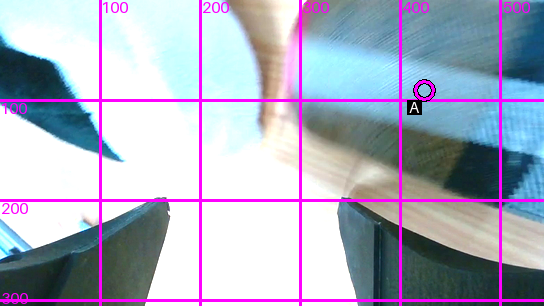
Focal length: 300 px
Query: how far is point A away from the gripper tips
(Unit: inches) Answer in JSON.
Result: {"answer_in": 3.6}
